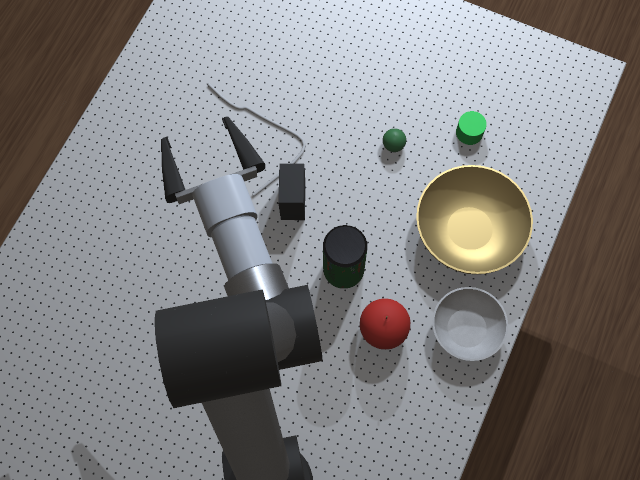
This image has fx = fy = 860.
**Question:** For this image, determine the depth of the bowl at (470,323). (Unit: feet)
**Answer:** 4.4

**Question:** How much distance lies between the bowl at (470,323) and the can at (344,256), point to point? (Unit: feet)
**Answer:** 0.8

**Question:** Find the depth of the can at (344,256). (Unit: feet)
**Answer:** 4.1

